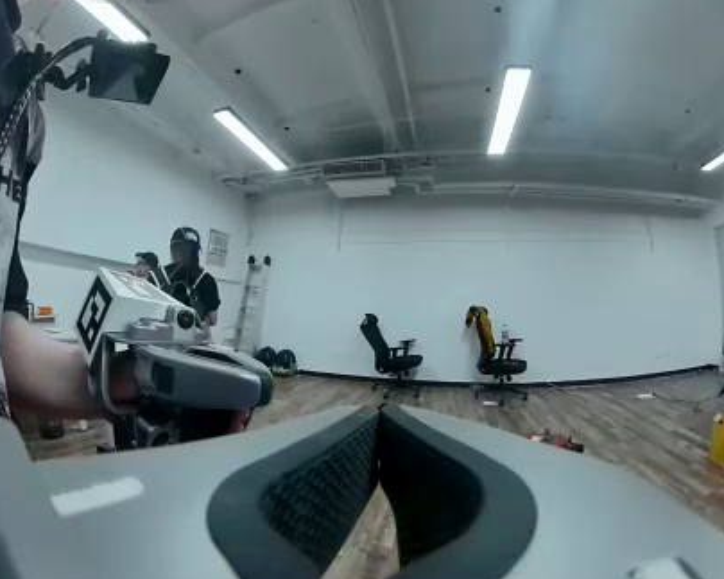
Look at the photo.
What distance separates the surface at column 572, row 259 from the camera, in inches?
about 131.7 in
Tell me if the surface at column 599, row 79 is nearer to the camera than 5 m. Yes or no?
yes
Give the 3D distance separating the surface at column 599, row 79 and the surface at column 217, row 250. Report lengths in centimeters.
about 595.4 cm
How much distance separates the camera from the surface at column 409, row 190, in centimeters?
about 412.5 cm
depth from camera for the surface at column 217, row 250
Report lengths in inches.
about 169.9 in
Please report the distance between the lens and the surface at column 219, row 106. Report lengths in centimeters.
about 271.5 cm
